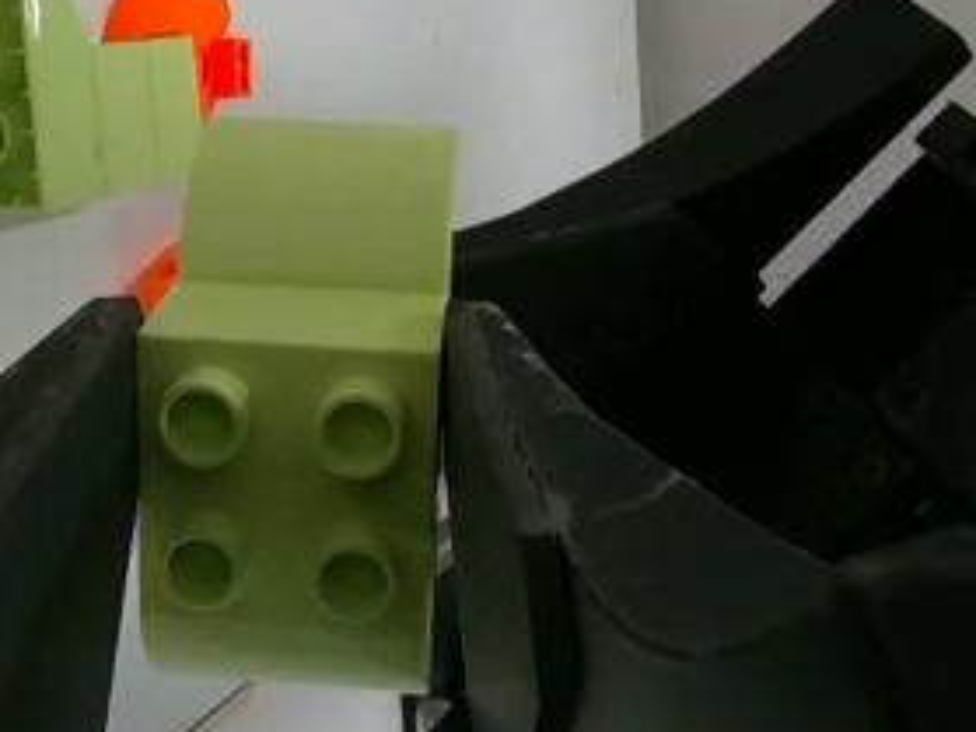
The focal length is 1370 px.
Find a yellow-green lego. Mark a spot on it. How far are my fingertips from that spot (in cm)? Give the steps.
Where the fingertips would meet: pixel (314, 327), depth ≈ 14.9 cm
Yellow-green lego: pixel (285, 366), depth ≈ 14.2 cm
Forward = object depth - fingertip depth = 14.2 - 14.9 = -0.7 cm
Right of the fingertips ≈ -0.3 cm
Down from the fingertips ≈ 0.3 cm
Total distance = sqrt(forward^2 + right^2 + down^2) = sqrt((-0.7)^2 + (-0.3)^2 + 0.3^2) = 0.8 cm
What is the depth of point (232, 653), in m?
0.149
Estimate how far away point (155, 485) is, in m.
0.145
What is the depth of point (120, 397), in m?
0.128
